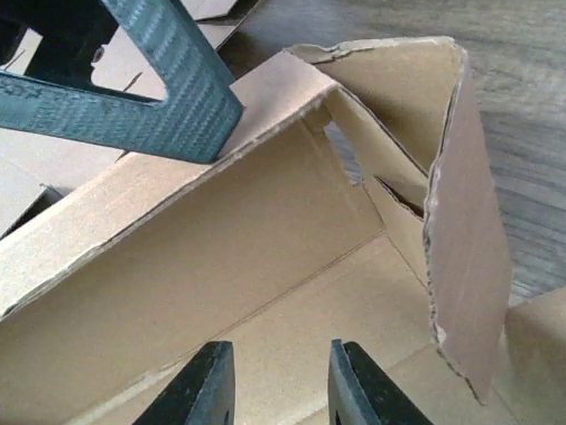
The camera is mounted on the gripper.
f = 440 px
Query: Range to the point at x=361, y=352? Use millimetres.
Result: 86 millimetres
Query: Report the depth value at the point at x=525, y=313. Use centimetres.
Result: 15.2 centimetres
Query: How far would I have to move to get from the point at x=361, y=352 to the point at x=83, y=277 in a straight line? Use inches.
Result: 4.1 inches
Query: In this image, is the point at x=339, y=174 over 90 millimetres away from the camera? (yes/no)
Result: yes
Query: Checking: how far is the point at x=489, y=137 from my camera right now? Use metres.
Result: 0.196 metres
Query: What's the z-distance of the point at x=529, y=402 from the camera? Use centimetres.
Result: 13.7 centimetres
